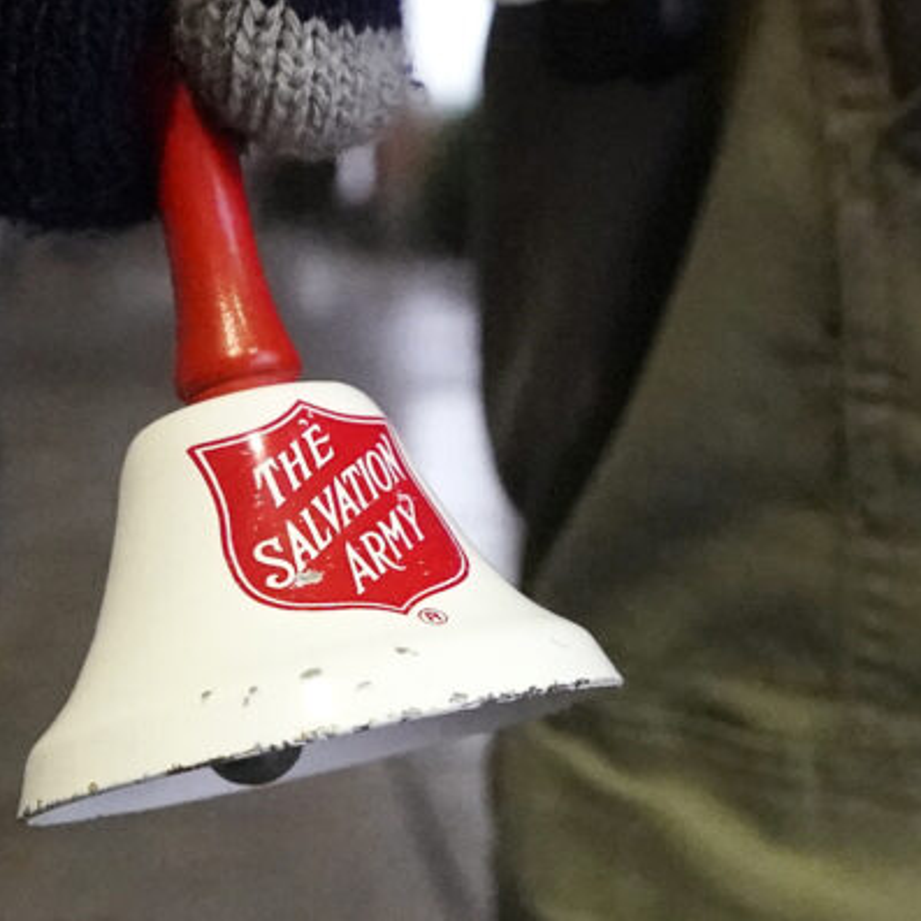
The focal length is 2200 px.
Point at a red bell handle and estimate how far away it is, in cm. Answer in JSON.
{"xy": [216, 263], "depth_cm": 29.2}
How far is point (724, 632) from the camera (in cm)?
35.1
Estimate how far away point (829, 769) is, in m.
0.34
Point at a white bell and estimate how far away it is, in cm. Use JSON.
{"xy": [277, 569], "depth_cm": 28.0}
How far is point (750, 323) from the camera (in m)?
0.33
